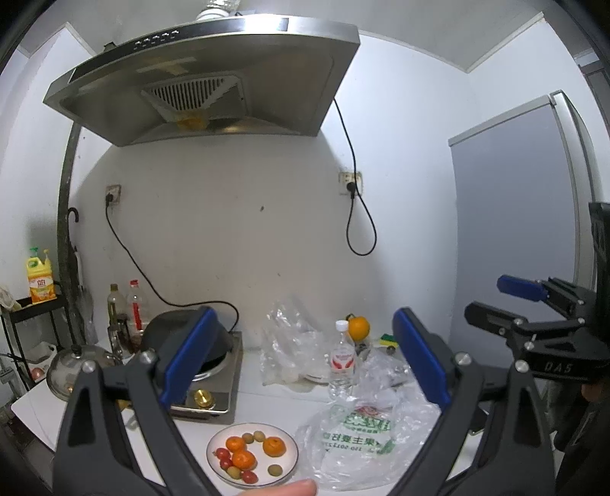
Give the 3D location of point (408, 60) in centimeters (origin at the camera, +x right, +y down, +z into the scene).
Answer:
(58.9, -103.7, 89.2)

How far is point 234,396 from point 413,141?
3.889 feet

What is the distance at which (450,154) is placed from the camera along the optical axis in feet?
3.051

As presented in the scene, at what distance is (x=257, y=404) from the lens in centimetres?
50.3

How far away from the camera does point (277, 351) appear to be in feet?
1.872

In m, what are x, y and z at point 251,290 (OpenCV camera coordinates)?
(-0.187, 0.161, 0.830)

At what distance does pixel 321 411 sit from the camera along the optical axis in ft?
1.416

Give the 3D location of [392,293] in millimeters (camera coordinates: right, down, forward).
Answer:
(369, 193, 901)

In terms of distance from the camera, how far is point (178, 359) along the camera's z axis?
77 mm

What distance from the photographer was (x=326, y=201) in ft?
2.807

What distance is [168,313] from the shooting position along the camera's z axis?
0.648m

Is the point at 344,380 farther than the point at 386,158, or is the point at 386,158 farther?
the point at 386,158

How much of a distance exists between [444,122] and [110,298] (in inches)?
68.14

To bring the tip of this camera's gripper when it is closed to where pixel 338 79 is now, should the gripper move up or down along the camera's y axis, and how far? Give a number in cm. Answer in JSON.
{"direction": "up", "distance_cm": 44.5}

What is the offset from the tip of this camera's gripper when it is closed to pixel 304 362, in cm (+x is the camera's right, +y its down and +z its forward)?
(0.5, 25.7, 40.7)

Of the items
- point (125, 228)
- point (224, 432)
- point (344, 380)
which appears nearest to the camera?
point (224, 432)

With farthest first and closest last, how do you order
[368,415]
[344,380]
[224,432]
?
[344,380] → [368,415] → [224,432]

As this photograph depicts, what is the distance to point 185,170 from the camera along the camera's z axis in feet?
2.571

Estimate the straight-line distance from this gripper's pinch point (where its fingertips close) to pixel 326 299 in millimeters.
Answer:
759

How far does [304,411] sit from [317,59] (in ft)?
2.743

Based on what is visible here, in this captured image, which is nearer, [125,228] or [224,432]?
[224,432]

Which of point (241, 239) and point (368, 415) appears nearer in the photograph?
point (368, 415)

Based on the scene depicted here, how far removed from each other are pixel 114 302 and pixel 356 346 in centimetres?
94.1

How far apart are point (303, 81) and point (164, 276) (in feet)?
2.673

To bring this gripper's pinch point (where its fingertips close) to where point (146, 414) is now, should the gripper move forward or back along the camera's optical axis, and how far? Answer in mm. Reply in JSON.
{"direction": "back", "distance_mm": 84}

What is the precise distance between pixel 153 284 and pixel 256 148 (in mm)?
661

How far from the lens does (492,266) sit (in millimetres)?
542
